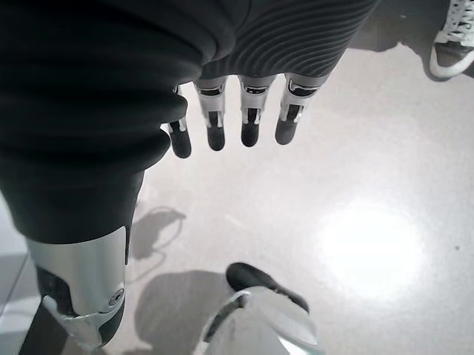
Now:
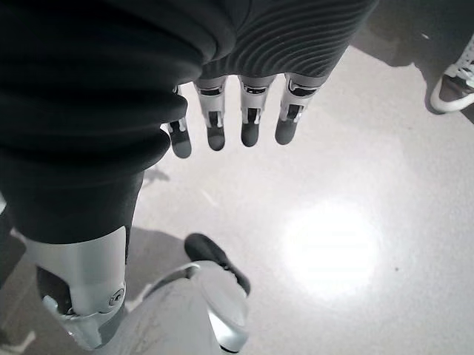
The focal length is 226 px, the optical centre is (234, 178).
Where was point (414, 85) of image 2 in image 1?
[408, 61]
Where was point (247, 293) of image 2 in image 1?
[307, 311]
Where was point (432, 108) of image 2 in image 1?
[434, 77]
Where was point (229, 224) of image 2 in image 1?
[266, 245]
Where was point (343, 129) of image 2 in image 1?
[351, 122]
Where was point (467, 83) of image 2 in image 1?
[462, 44]
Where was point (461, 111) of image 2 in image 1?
[463, 72]
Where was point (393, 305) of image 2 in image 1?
[466, 287]
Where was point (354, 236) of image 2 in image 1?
[399, 224]
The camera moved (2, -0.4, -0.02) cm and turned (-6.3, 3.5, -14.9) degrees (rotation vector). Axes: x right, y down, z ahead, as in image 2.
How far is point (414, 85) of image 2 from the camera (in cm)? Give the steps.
In image 1: (408, 61)
Lens distortion: small
Without the rotation = (408, 61) rotated by (6.3, -3.5, 14.9) degrees = (422, 83)
Parallax in x = 422 - 414 = 8 px, too small to triangulate
Depth ~ 61.1 cm
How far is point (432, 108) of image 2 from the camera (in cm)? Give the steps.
In image 1: (434, 77)
Lens distortion: small
Without the rotation = (434, 77) rotated by (6.3, -3.5, 14.9) degrees = (440, 106)
Parallax in x = 440 - 432 = 8 px, too small to triangulate
Depth ~ 59.7 cm
